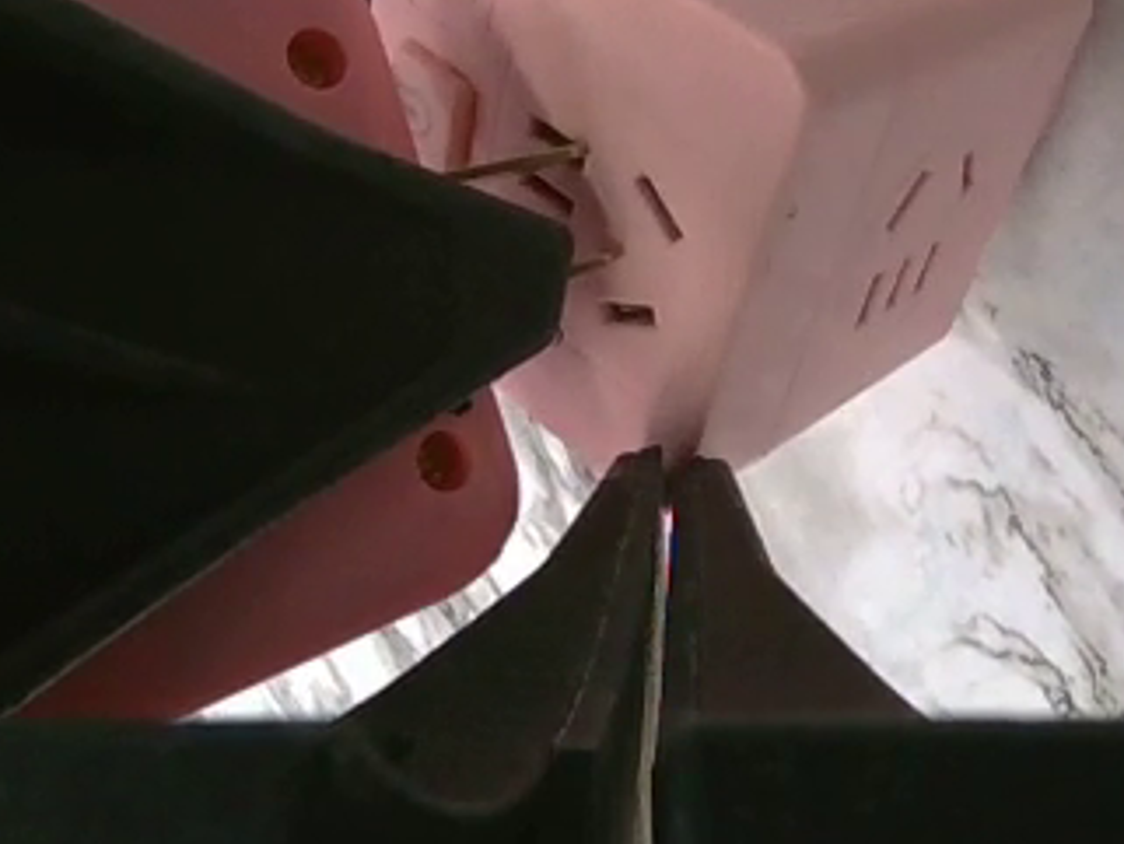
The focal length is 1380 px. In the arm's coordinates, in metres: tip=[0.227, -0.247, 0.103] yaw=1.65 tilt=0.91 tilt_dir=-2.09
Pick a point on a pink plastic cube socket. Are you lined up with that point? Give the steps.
Pink plastic cube socket: pixel (803, 54)
Going straight down, the gripper lands at: (677, 488)
Gap right in the image ≈ 0.013 m
Gap up in the image ≈ 0.049 m
Image right, in the arm's axes = (cos(yaw), sin(yaw)) = (cos(1.65), sin(1.65)) = (-0.079, 0.997)
Image up, in the arm's axes = (-sin(yaw), cos(yaw)) = (-0.997, -0.079)
Move = gap right × image right + gap up × image up = 0.013 × (-0.079, 0.997) + 0.049 × (-0.997, -0.079) = (-0.050, 0.009) m
New position = tip + move = (0.227, -0.247) + (-0.050, 0.009) = (0.177, -0.238) m
Distance to move = √((-0.050)² + 0.009²) = 0.051 m
Lined up (within 0.02 m)? 0.051 ≥ 0.02, so no
